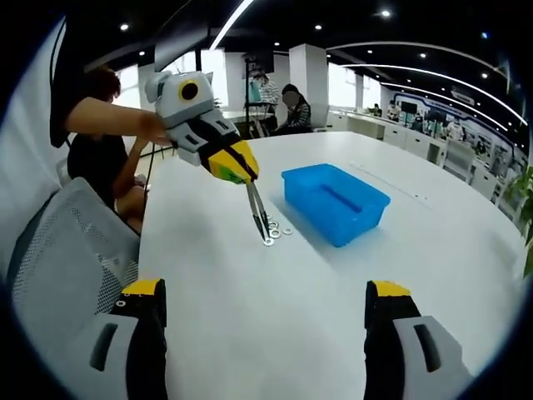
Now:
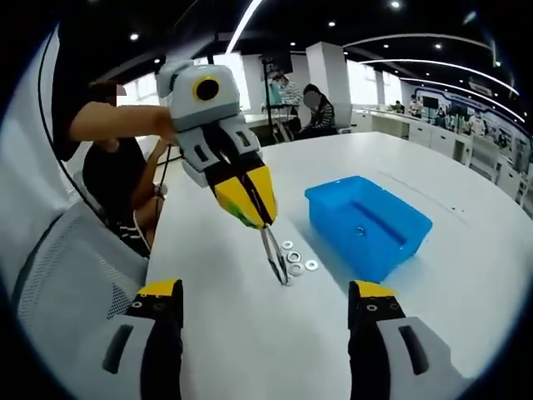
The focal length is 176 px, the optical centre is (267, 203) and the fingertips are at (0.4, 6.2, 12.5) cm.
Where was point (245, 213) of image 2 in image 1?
[236, 172]
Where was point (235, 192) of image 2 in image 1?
[225, 160]
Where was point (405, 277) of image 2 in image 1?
[368, 242]
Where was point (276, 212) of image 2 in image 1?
[258, 169]
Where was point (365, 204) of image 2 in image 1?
[333, 188]
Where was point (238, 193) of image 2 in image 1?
[228, 160]
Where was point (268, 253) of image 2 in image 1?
[253, 208]
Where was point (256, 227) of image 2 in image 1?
[244, 182]
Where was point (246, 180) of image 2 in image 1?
[231, 151]
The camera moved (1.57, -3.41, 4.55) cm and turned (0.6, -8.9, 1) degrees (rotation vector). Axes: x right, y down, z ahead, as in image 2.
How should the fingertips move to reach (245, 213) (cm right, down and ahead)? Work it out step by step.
Match in image 1: (236, 172)
Lens distortion: small
With the camera's turn undone = (236, 172) rotated by (-0.6, 8.9, -1) degrees = (263, 175)
Shift in y = 175 - 213 = -38 px
Pixels from centre = 175 - 203 = -28 px
Depth = (focal length × move down - pixels from centre × move ahead) / shift = (176 × (-3.41) - (-28) × 4.55) / (-38) = (-600.16 - (-127.4)) / (-38) = -472.76 / (-38) = 12.4 cm
Right of the camera = (x - centre x) × depth / focal length = (245 - 267) × 12.4 / 176 = -1.6 cm
Down from the camera = (y - centre y) × depth / focal length = (213 - 203) × 12.4 / 176 = 0.7 cm
Offset = (right, down, depth) - fingertips = (-1.6, 0.7, 12.4) - (0.4, 6.2, 12.5) = (-2.0, -5.5, -0.1) cm
Is that point where the fingertips would close? no
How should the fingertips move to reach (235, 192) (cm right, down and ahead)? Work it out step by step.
Match in image 1: (225, 160)
Lens distortion: small
With the camera's turn undone = (225, 160) rotated by (-0.6, 8.9, -1) degrees = (252, 163)
Shift in y = 163 - 192 = -29 px
Pixels from centre = 163 - 203 = -40 px
Depth = (focal length × move down - pixels from centre × move ahead) / shift = (176 × (-3.41) - (-40) × 4.55) / (-29) = (-600.16 - (-182)) / (-29) = -418.16 / (-29) = 14.4 cm
Right of the camera = (x - centre x) × depth / focal length = (235 - 267) × 14.4 / 176 = -2.6 cm
Down from the camera = (y - centre y) × depth / focal length = (192 - 203) × 14.4 / 176 = -0.9 cm
Offset = (right, down, depth) - fingertips = (-2.6, -0.9, 14.4) - (0.4, 6.2, 12.5) = (-3.0, -7.1, 1.9) cm
Is that point where the fingertips would close? no
